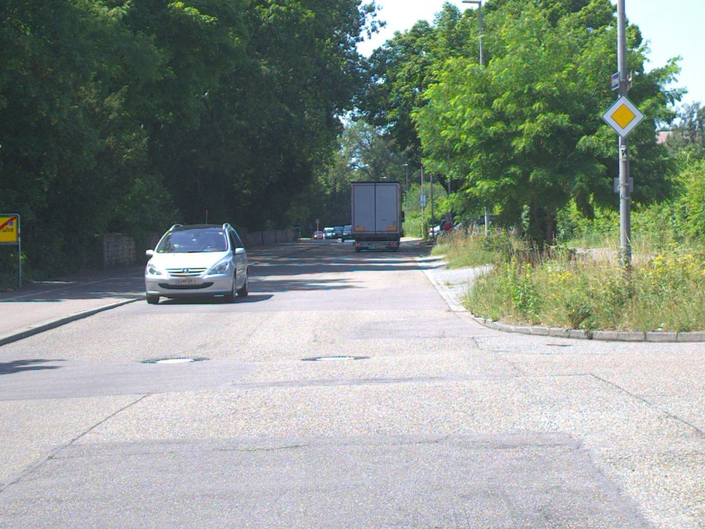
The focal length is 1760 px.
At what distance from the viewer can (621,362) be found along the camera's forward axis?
59.0 ft

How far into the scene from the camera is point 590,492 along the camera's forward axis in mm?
9221

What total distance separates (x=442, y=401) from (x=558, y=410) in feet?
4.12

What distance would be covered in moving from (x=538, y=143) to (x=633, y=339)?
63.5 ft

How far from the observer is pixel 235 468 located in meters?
10.6

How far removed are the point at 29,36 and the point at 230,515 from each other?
3438 cm

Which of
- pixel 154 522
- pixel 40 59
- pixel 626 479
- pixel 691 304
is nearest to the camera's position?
pixel 154 522

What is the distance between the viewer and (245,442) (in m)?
11.8

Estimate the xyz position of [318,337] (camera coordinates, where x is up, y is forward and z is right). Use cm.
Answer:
(-99, 2418, -47)

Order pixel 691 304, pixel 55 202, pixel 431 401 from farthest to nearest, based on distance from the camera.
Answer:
1. pixel 55 202
2. pixel 691 304
3. pixel 431 401

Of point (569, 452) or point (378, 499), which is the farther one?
point (569, 452)

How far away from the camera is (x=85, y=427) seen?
43.5ft

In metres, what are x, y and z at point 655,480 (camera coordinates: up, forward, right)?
(-1.18, 9.60, 1.66)

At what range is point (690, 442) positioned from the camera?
11.2 metres

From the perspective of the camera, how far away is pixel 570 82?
4136 centimetres

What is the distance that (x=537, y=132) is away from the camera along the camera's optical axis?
41650 mm

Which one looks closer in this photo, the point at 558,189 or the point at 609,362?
the point at 609,362

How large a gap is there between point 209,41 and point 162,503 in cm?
5016

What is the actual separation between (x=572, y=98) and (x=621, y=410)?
96.7 ft

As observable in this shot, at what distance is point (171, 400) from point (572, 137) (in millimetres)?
27332

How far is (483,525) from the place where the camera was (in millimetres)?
8314

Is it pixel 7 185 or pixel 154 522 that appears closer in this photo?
pixel 154 522

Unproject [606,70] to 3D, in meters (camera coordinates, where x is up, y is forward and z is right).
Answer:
(4.59, 41.60, 6.02)
